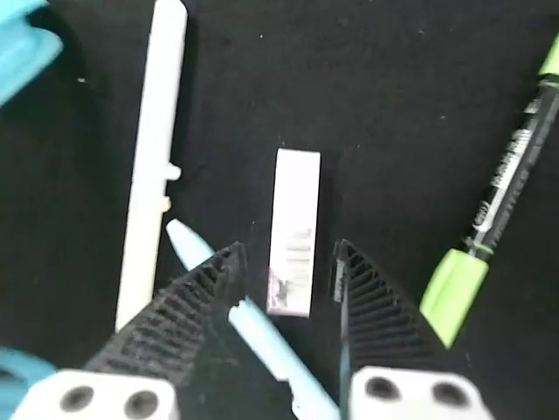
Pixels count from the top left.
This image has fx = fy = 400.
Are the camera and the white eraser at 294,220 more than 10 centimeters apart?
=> yes
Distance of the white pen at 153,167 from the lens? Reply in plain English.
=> Relative to the camera, the white pen at 153,167 sits at a depth of 15.8 centimeters.
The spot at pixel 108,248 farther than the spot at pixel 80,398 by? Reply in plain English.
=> The offset in depth of the spot at pixel 108,248 relative to the spot at pixel 80,398 is 9.2 centimeters.
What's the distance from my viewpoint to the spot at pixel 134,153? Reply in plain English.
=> Along the camera's viewing axis, the spot at pixel 134,153 is 16.6 centimeters out.
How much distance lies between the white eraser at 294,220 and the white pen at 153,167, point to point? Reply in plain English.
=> The Euclidean distance from the white eraser at 294,220 to the white pen at 153,167 measures 6.0 centimeters.
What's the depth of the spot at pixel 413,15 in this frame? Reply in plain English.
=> In this image, the depth of the spot at pixel 413,15 is roughly 15.8 centimeters.
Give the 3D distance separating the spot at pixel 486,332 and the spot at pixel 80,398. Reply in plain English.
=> As the crow flies, the spot at pixel 486,332 to the spot at pixel 80,398 is 15.0 centimeters.
